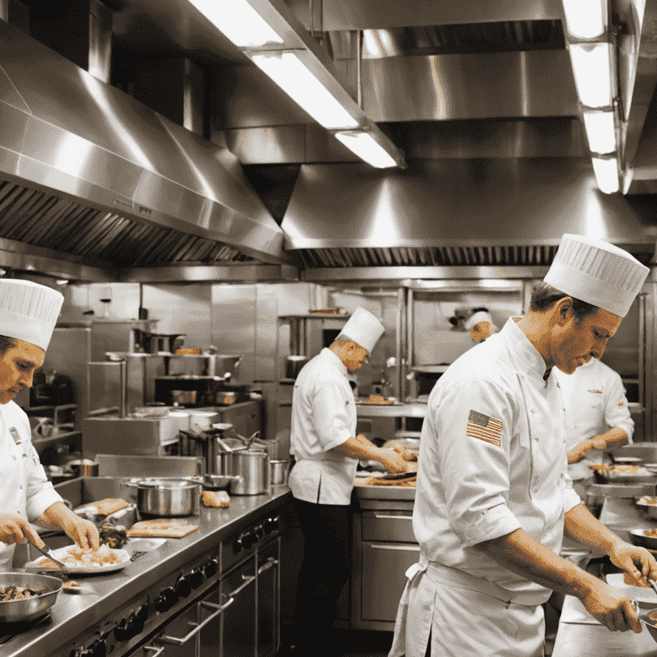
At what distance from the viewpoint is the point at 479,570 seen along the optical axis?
2.26 meters

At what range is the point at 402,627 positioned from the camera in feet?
8.57

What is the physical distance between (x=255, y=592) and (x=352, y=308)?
4.26 m

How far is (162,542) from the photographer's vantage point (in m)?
3.58

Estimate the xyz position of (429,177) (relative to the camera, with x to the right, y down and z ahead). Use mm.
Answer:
(766, -1152, 7543)

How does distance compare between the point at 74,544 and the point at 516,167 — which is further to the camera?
the point at 516,167

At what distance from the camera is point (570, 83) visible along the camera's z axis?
5786mm

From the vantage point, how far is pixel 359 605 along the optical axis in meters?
5.47

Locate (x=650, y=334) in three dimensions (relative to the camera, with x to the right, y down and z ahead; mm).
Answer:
(2571, 58, 7832)

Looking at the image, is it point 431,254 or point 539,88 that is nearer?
point 539,88

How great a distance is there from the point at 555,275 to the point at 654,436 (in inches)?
231

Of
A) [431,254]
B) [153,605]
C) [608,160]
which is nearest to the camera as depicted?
[153,605]

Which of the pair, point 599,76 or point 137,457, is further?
point 137,457

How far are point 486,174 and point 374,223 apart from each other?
36.0 inches

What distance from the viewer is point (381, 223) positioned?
7.48 metres

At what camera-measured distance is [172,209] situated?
16.1 feet

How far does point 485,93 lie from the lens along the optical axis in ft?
19.1

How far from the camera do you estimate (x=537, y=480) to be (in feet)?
7.65

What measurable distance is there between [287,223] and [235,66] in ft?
4.68

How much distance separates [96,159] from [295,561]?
2609mm

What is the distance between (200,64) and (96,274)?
77.7 inches

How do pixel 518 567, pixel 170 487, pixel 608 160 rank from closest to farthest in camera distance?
pixel 518 567 < pixel 170 487 < pixel 608 160

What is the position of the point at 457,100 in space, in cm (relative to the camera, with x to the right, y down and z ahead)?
(75, -132, 579)
